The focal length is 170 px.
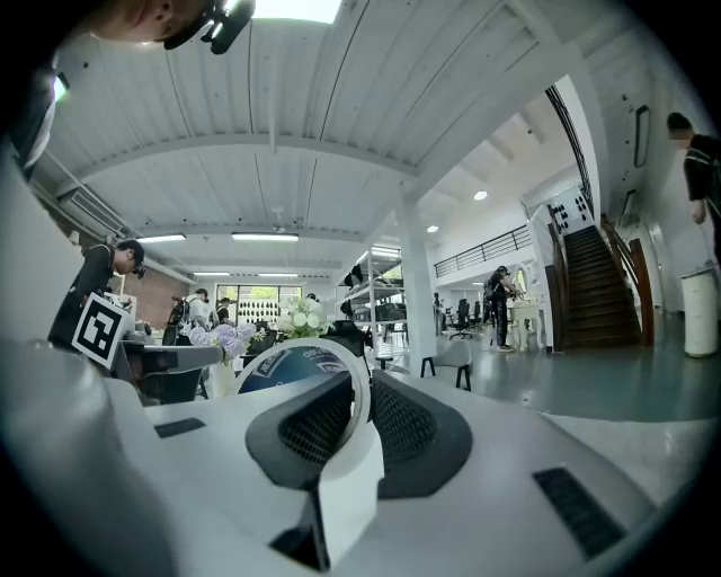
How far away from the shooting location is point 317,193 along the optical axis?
228.3 cm

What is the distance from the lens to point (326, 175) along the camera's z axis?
195.6cm

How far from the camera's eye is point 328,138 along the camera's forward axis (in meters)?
1.433

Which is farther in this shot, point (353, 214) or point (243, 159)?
point (353, 214)

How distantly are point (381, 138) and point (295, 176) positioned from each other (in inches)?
45.72

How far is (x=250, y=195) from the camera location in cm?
209.2

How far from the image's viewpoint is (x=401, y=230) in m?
2.161

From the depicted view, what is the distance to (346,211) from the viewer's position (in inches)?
109.55

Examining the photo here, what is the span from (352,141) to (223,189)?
1904 millimetres

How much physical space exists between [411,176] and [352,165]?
74.3 cm

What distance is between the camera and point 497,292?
251.0 centimetres

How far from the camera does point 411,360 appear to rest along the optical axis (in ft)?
6.097

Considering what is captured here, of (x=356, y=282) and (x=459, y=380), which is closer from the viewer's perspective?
(x=459, y=380)

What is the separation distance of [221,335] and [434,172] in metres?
2.308

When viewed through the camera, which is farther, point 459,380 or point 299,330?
point 459,380

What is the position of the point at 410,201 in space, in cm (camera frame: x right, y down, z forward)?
(68.5, -120.8, 218.7)

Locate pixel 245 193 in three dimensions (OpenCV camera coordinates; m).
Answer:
(-1.700, -1.376, 2.018)
